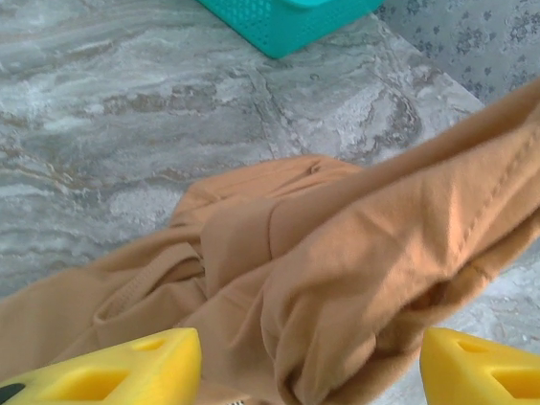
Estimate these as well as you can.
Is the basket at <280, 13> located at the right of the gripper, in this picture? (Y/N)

N.

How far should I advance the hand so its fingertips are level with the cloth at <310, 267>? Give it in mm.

25

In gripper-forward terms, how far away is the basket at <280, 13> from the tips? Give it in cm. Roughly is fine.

40

